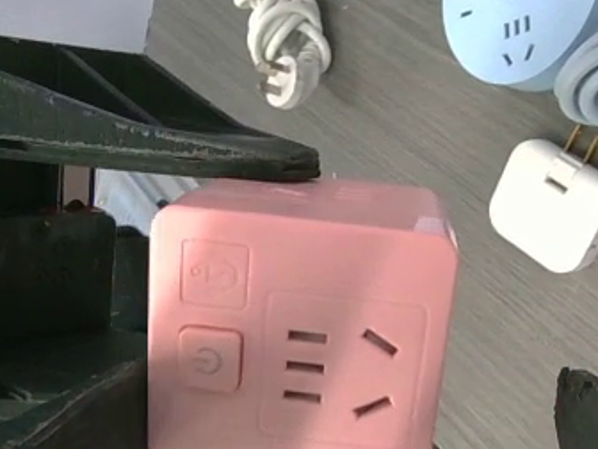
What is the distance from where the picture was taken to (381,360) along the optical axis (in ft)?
0.42

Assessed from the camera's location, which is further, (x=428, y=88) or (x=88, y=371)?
(x=428, y=88)

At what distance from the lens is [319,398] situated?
133 mm

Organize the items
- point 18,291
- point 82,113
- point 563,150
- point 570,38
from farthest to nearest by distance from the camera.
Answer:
point 563,150 > point 570,38 > point 18,291 > point 82,113

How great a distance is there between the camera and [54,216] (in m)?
0.21

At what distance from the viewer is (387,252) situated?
12.6 centimetres

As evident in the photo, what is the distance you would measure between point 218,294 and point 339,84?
1.286ft

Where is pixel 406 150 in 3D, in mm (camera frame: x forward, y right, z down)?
(459, 71, -48)

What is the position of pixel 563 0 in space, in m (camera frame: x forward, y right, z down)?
(0.323, 0.123, -0.104)

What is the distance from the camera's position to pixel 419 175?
0.45 metres

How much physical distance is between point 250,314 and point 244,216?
1.9 cm

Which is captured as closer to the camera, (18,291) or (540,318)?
(18,291)

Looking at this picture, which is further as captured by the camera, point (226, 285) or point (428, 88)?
point (428, 88)

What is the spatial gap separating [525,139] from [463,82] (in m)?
0.06

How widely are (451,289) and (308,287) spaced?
26 mm

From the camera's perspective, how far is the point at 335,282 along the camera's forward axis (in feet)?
0.42

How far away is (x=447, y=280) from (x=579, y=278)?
0.27 meters

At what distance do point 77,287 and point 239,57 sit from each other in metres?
0.41

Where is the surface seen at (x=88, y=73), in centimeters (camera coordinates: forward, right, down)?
(19.3, -5.5, -3.9)

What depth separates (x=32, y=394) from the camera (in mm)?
176

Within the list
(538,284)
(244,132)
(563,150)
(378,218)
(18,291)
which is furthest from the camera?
(538,284)

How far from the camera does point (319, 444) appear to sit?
0.440 ft

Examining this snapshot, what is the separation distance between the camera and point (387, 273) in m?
0.13
